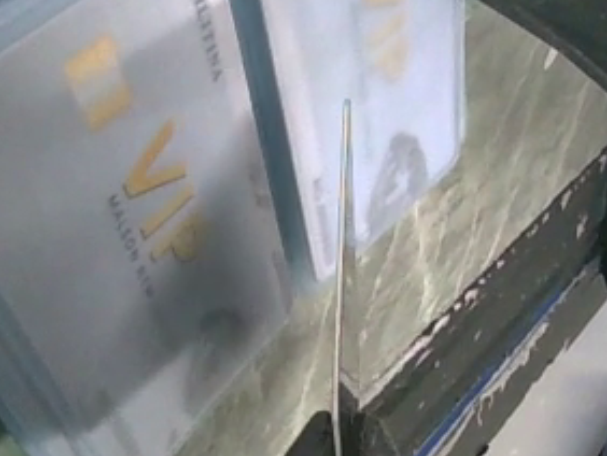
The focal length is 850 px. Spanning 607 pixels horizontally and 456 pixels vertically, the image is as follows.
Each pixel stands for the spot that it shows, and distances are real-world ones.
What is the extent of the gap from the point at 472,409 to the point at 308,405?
5.08 inches

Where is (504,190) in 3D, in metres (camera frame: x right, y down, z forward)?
(0.071, -0.013, 0.296)

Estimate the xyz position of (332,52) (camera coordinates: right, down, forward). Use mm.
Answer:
(6, -32, 163)

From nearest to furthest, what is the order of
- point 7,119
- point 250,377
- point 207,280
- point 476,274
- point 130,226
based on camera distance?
point 7,119 → point 130,226 → point 207,280 → point 250,377 → point 476,274

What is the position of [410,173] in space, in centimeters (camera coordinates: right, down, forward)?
(2.6, -1.3, 20.5)

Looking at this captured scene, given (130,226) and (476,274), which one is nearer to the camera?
(130,226)

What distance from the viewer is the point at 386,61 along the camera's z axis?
0.587ft

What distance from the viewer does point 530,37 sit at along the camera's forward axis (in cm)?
26.9

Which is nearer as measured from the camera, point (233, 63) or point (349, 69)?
point (233, 63)

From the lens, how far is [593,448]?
68.4 cm

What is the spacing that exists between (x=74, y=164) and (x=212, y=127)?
2.8 cm

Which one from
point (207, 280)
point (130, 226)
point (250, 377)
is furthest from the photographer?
point (250, 377)

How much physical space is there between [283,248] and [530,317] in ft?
0.758

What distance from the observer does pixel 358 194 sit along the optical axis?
189mm

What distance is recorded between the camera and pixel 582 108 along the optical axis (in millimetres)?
336

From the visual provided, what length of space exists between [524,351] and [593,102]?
0.369 feet

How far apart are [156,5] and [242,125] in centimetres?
2.9

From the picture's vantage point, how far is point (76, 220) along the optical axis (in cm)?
12.7

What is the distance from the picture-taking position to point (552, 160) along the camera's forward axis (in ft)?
1.070

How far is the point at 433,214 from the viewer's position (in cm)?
25.6

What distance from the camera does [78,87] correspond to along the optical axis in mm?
120

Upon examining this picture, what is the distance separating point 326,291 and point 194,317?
6.5cm

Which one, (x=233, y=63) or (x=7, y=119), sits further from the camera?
(x=233, y=63)
